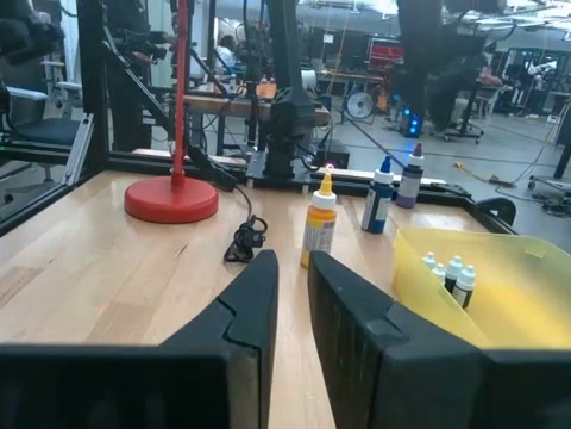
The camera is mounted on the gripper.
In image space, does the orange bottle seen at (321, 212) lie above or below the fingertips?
above
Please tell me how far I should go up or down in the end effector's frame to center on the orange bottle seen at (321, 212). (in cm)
down 9.9 centimetres
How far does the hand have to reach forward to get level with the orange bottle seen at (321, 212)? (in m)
about 0.327 metres
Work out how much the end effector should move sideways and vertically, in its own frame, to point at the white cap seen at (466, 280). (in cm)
right 21.7 centimetres / down 15.6 centimetres
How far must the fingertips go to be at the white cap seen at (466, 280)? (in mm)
about 380 millimetres
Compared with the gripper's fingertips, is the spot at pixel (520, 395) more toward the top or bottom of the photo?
bottom
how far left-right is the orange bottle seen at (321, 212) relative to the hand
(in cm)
right 6.4 centimetres
